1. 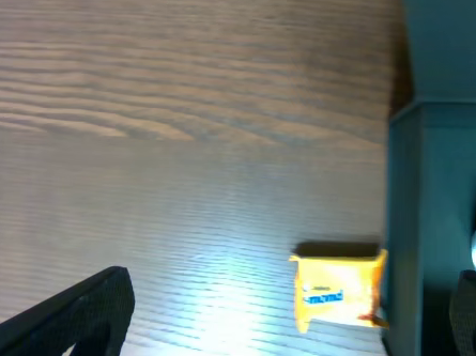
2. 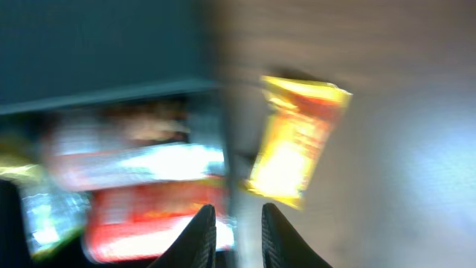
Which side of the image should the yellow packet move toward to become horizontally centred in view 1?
left
